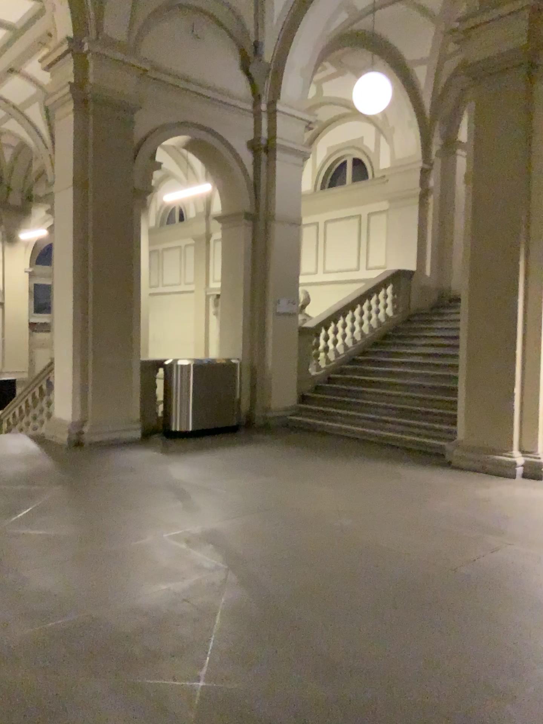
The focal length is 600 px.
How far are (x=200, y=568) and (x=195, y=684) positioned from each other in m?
1.14

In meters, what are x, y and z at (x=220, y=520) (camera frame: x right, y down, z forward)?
(-0.36, 1.20, 4.37)

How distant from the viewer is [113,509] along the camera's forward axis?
457 centimetres

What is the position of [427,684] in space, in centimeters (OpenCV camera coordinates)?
(62, 131, 240)

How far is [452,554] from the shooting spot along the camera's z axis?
3.79 metres

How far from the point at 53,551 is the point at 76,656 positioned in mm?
1286

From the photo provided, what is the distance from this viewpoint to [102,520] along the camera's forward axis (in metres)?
4.31

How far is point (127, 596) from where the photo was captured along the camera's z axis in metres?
3.11

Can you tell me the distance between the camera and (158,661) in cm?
251

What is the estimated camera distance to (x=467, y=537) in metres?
4.10

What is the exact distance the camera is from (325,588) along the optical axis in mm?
3258

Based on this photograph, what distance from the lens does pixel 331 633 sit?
9.06ft

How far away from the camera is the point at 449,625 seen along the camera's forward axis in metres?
2.88

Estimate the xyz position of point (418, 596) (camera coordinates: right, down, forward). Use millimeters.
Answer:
(780, 1277, 3176)
